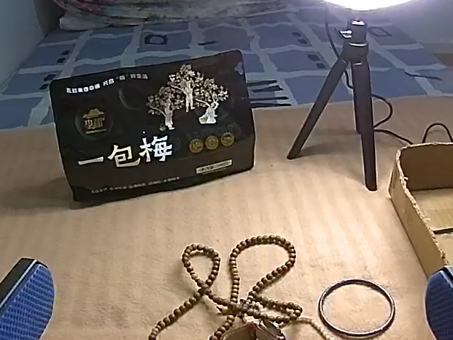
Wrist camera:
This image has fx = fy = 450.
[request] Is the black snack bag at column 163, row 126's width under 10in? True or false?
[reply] True.
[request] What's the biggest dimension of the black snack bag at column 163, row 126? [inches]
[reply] 9.3in.
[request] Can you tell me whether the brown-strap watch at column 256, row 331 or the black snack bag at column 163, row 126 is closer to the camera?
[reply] The brown-strap watch.
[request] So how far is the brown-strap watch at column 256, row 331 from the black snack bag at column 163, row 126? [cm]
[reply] 26.8cm.
